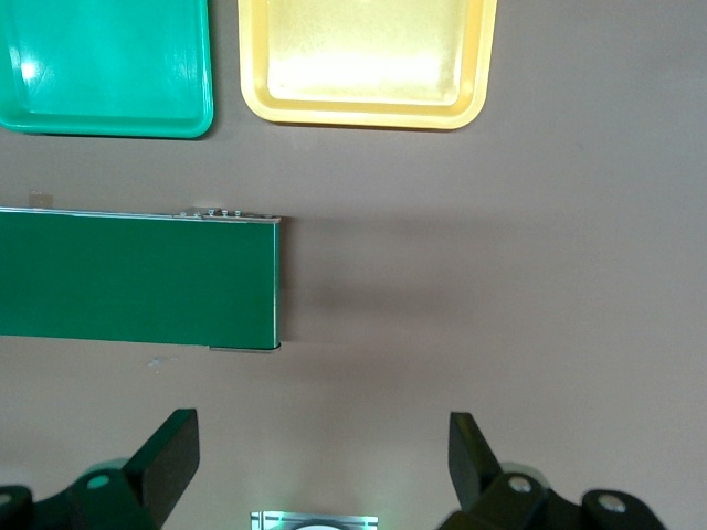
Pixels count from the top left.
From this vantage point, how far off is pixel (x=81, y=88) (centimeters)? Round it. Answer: 49 cm
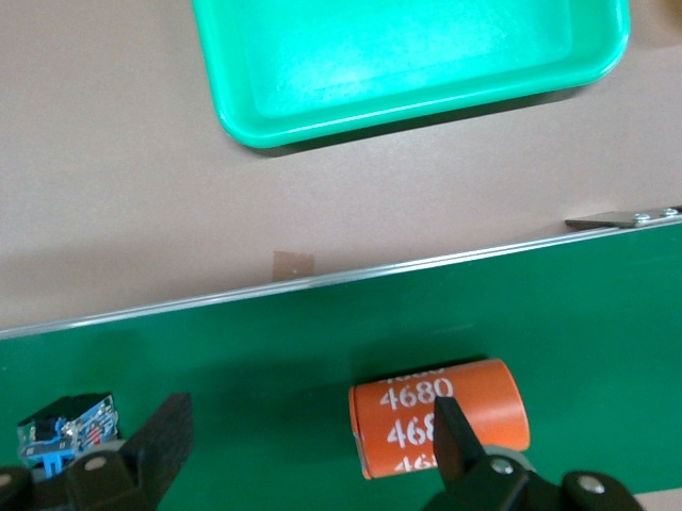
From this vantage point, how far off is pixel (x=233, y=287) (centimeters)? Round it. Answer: 29 cm
